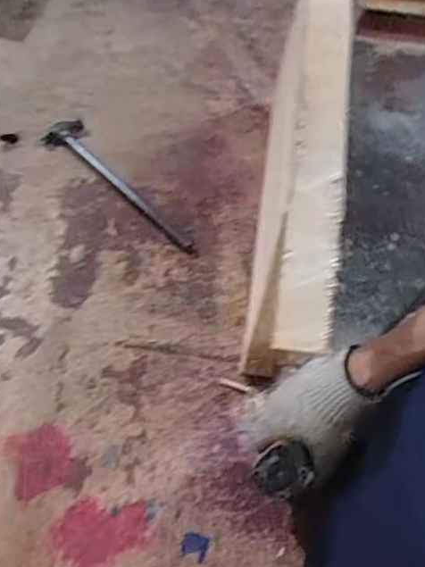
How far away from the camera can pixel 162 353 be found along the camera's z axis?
72.3 centimetres

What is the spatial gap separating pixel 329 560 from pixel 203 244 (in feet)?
1.420

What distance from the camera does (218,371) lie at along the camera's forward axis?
28.18 inches

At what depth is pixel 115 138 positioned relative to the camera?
0.882m

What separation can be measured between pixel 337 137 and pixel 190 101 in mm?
457

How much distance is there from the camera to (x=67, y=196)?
2.753ft

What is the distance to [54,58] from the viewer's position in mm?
978

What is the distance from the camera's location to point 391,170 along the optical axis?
1727mm

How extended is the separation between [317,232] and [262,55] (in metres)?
0.660

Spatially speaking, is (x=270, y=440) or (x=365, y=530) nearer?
(x=365, y=530)

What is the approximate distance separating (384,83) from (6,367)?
4.559 feet

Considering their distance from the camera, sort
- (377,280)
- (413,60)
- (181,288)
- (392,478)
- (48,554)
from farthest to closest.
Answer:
(413,60) > (377,280) > (181,288) > (48,554) > (392,478)

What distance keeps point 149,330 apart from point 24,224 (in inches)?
9.26

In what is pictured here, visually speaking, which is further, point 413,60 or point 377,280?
point 413,60

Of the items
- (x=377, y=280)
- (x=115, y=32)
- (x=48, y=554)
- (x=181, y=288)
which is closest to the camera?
(x=48, y=554)

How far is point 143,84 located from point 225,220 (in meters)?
0.279

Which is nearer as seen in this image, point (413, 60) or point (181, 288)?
point (181, 288)

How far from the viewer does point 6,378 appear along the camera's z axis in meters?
0.693

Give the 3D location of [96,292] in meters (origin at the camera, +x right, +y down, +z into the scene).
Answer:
(-0.149, 0.012, 0.762)

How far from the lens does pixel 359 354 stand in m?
0.511

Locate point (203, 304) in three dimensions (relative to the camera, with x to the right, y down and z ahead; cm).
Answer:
(-1.3, 2.7, 76.1)

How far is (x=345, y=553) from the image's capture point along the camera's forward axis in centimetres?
50.8

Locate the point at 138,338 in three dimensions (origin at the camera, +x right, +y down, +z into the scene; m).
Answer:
(-0.091, 0.069, 0.732)
